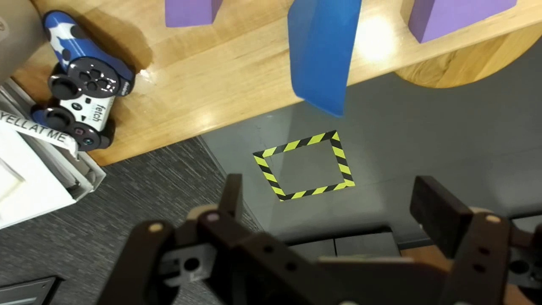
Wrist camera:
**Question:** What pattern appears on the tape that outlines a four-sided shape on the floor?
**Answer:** Diagonal black and yellow stripes

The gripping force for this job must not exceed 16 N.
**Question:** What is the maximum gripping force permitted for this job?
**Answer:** The maximum permitted gripping force is 16 N.

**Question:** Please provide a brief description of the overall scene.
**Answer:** A wooden tabletop holds a game controller, purple pieces and a blue object that projects past its edge. Below it, a grey floor bears a four-sided outline of striped tape, beside a dark textured carpet. Black gripper fingers are visible in the foreground.

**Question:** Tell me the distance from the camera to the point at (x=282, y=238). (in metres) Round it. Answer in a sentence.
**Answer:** The photo places the point at (x=282, y=238) at a depth of 2.4 m.

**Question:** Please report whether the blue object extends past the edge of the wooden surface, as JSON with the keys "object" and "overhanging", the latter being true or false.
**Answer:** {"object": "blue object", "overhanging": true}

